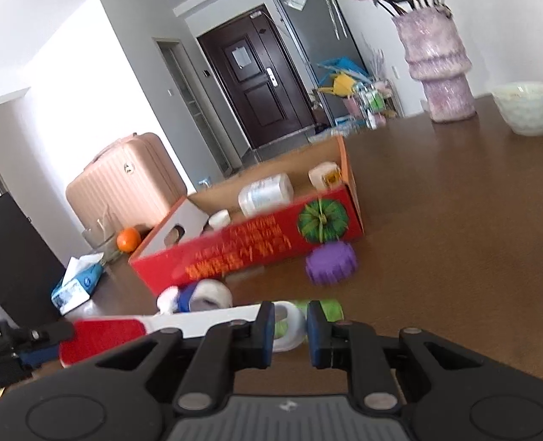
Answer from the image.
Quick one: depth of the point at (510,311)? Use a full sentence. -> The distance from the camera to the point at (510,311) is 0.18 m.
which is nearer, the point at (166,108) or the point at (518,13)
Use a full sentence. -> Comparing the point at (166,108) and the point at (518,13), the smaller distance from the camera belongs to the point at (518,13).
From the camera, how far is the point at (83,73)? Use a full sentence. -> The point at (83,73) has a depth from the camera of 2.58 m.
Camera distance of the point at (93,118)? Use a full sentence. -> Looking through the camera, the point at (93,118) is about 2.80 m away.
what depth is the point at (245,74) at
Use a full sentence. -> The point at (245,74) lies at roughly 4.55 m from the camera.
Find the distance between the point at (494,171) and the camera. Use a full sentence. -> Looking through the camera, the point at (494,171) is about 0.33 m away.
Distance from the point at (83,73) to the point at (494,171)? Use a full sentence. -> Measured point to point, the point at (494,171) and the point at (83,73) are 3.49 m apart.
